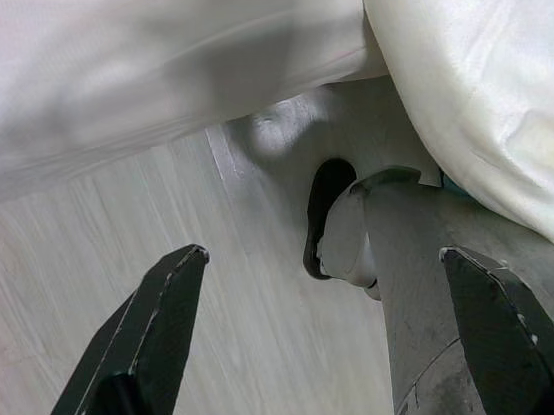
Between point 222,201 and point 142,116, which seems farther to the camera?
point 222,201

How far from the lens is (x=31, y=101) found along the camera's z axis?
172mm

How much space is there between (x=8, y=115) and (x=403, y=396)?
19.2 centimetres

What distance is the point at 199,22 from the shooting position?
167mm

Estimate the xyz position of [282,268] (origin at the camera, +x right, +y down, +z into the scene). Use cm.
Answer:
(0.9, 9.7, 65.6)

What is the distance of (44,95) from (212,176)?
0.441 m

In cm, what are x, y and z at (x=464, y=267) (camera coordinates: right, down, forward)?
(4.6, 1.5, 9.9)

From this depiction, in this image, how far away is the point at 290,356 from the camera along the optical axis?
69.2cm

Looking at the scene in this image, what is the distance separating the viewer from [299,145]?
60.8 cm

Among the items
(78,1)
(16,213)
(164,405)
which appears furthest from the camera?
(16,213)

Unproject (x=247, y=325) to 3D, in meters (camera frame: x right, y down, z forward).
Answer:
(-0.048, 0.192, 0.676)

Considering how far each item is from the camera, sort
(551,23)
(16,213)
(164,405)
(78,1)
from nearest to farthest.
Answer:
(164,405), (551,23), (78,1), (16,213)

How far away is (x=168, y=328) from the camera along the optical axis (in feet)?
0.276

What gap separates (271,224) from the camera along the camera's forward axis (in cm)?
63.7

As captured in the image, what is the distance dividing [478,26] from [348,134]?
479 millimetres

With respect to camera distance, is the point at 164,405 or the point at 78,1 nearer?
the point at 164,405

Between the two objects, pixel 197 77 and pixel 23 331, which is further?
pixel 23 331

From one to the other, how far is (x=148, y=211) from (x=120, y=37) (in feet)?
1.572

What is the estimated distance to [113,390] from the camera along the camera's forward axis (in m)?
0.069

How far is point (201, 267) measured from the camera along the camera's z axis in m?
0.110

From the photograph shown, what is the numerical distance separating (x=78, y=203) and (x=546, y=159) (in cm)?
61.6

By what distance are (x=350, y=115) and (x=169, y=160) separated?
0.276m

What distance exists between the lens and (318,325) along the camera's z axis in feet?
2.239
